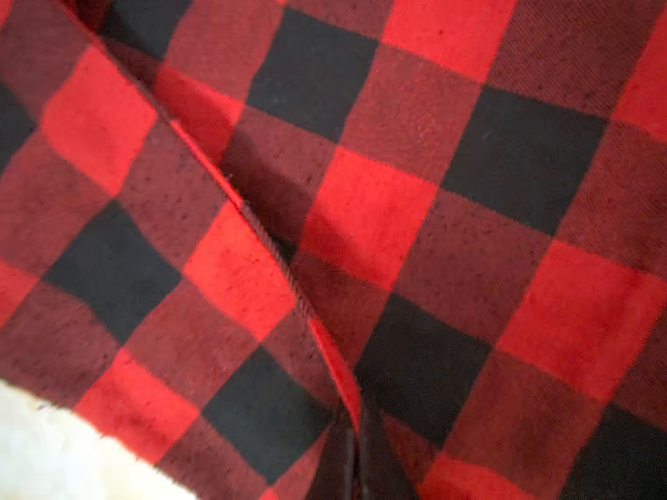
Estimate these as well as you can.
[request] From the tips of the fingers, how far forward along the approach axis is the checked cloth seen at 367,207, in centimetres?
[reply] 3.4 centimetres
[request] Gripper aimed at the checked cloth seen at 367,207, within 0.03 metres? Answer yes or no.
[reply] no
